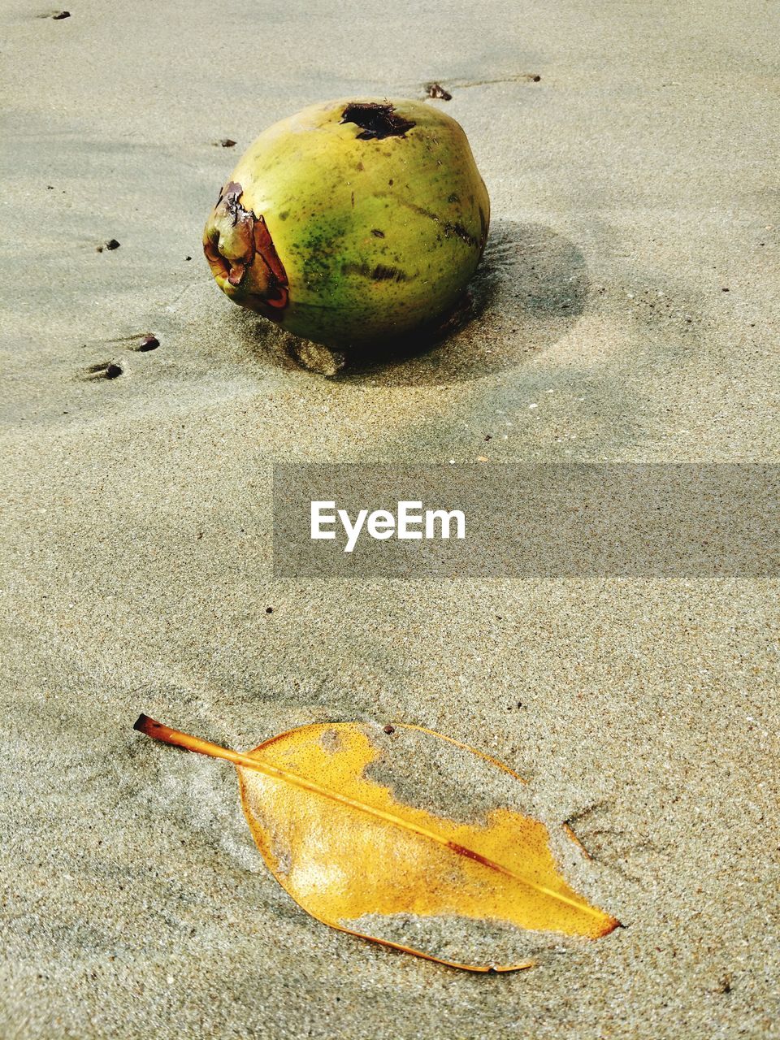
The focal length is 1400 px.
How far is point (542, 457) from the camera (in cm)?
101.7
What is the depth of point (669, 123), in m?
1.390
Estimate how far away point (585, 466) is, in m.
1.007
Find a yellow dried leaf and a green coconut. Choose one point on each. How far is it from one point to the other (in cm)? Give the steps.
Yellow dried leaf: pixel (403, 845), depth ≈ 80.1 cm
Green coconut: pixel (351, 223), depth ≈ 99.1 cm
Difference in the image plane ≈ 39.9 cm
Depth difference = 99.1 − 80.1 = 19.0 cm
Distance = √(difference in the image plane² + depth difference²) = √(39.9² + 19.0²) = 44.2 cm
